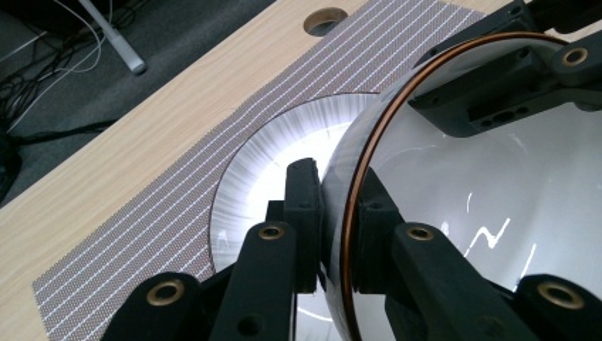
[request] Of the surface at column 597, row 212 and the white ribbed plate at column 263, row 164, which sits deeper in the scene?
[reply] The white ribbed plate at column 263, row 164.
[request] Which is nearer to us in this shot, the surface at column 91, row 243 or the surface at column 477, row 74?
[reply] The surface at column 477, row 74.
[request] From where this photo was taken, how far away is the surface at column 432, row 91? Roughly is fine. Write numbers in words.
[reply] Ten centimetres.
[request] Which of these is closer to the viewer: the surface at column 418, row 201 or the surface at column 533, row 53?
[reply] The surface at column 533, row 53.
